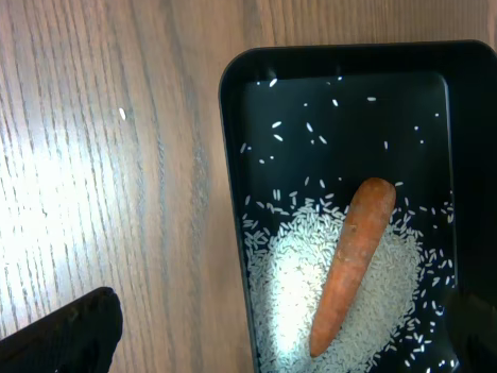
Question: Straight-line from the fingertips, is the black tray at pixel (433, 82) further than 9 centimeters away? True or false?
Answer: true

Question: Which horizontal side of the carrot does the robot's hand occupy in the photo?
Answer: left

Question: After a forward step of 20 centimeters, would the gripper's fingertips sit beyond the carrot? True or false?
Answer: true

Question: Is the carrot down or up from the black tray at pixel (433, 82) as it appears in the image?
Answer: down

